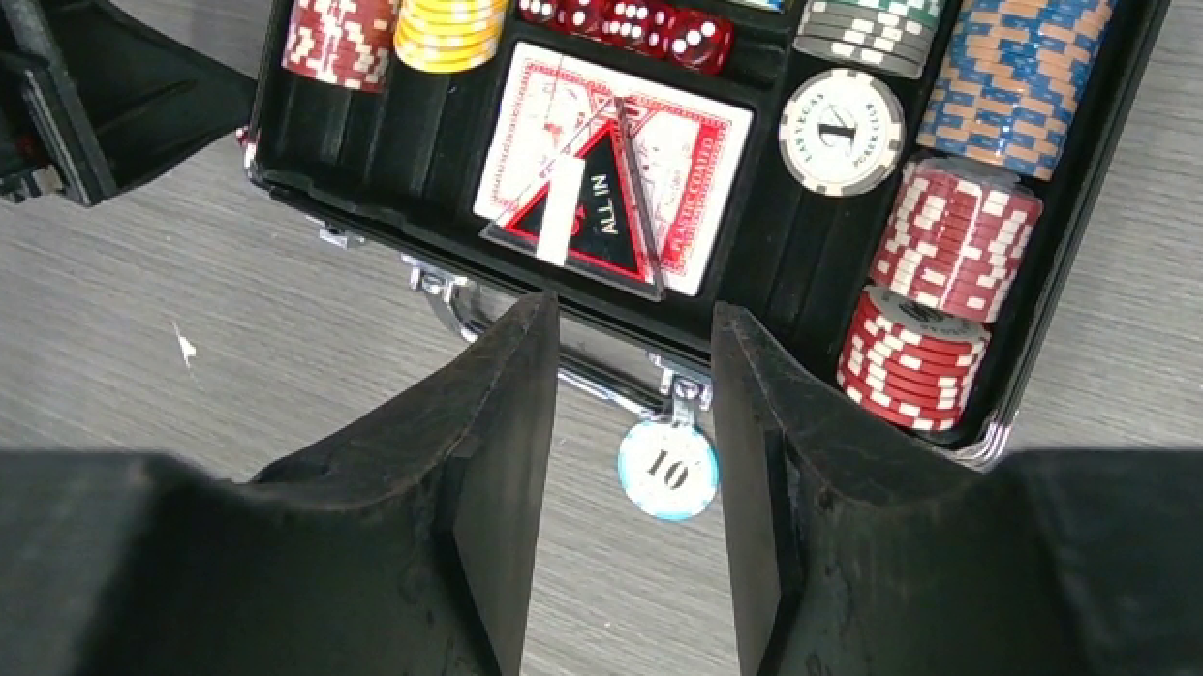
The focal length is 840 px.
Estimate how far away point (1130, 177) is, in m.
0.262
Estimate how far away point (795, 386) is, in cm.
10.1
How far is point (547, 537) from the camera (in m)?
0.342
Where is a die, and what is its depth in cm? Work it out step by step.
Position in the image: (700, 31)
Opposite edges: (668, 30), (728, 51)
Apparent size = √((728 − 668)² + (51 − 30)²) = 64 px
Physical size ≈ 2.1 cm
Depth = focal length × physical size ÷ apparent size = 840 × 2.1 ÷ 64 = 27.6 cm
